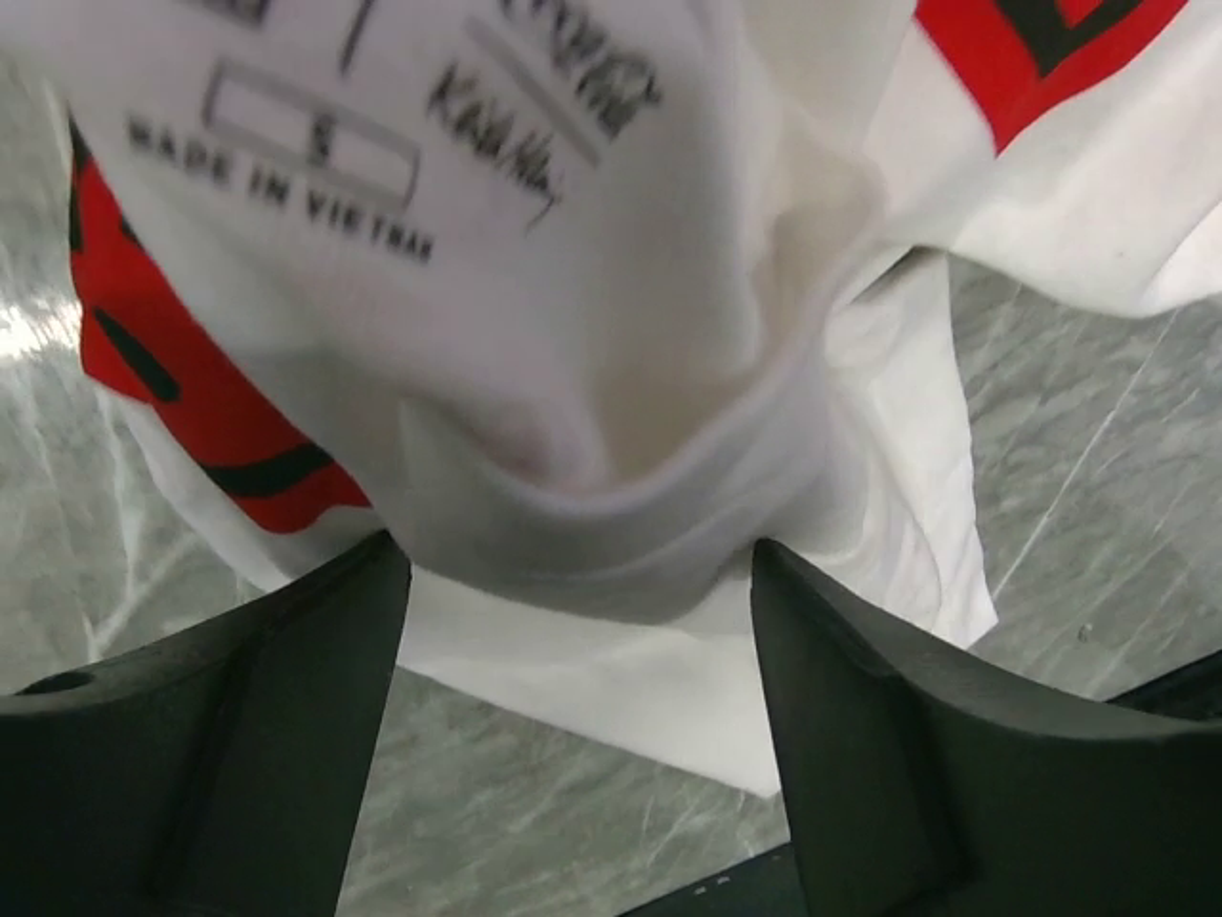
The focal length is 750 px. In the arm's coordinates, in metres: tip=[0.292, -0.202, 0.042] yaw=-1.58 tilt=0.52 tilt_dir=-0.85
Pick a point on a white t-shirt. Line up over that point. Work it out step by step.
White t-shirt: pixel (558, 291)
Spot straight below the gripper: (578, 552)
Error right in the picture ~ -0.011 m
Error up in the picture ~ 0.063 m
Picture right, in the arm's axes = (cos(yaw), sin(yaw)) = (cos(-1.58), sin(-1.58)) = (-0.009, -1.000)
Picture up, in the arm's axes = (-sin(yaw), cos(yaw)) = (1.000, -0.009)
Move = error right * picture right + error up * picture up = -0.011 * (-0.009, -1.000) + 0.063 * (1.000, -0.009) = (0.063, 0.010) m
Target = tip + move = (0.292, -0.202) + (0.063, 0.010) = (0.355, -0.192) m
Length of the move = sqrt(0.063**2 + 0.010**2) = 0.064 m
Lined up to begin with (within 0.02 m)? 0.064 >= 0.02, so no
